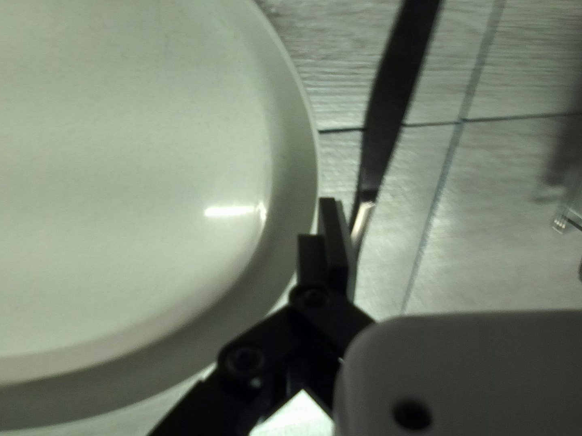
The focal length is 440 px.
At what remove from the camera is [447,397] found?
0.220 ft

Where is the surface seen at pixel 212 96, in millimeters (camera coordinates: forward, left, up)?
(182, 33, 51)

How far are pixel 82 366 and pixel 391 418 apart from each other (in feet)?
0.75

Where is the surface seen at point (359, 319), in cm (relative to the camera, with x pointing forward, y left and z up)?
(9.8, -1.5, -2.3)

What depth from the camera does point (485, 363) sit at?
0.234 feet

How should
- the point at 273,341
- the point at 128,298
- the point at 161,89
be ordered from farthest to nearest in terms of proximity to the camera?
the point at 128,298 → the point at 161,89 → the point at 273,341

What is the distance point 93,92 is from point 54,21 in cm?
2.7

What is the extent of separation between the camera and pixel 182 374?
0.25 m

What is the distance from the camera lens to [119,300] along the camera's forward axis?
9.04 inches

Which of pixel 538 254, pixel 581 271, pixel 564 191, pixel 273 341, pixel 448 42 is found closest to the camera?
pixel 273 341

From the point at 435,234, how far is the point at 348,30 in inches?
5.98

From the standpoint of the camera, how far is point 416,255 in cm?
29.4

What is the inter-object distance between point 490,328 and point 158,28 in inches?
5.86

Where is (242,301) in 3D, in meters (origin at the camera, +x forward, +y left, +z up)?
(0.243, 0.027, -0.047)

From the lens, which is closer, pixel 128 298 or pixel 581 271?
pixel 581 271

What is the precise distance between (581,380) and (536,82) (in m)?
0.22

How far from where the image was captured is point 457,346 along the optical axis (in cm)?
7.4

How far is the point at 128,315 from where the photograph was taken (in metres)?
0.24

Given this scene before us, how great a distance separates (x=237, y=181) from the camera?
210 millimetres

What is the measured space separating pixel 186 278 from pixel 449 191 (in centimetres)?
16.6

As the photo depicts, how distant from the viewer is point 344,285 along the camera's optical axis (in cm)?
11.2

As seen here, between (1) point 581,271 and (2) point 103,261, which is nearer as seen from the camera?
(1) point 581,271

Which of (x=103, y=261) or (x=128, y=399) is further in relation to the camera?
(x=128, y=399)
